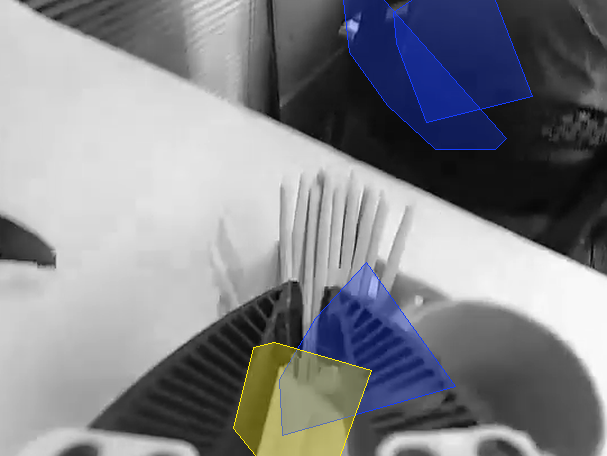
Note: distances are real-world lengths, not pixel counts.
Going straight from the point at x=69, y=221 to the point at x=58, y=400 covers 14.0 cm.
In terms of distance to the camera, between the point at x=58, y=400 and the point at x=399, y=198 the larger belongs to the point at x=399, y=198.
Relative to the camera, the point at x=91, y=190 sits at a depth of 42.6 cm.
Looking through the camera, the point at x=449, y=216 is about 45.0 cm away.
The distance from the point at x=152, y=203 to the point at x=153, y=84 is 15.6 cm.
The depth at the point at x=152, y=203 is 42.2 cm.
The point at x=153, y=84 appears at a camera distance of 51.4 cm.
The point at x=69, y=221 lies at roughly 40.5 cm from the camera.
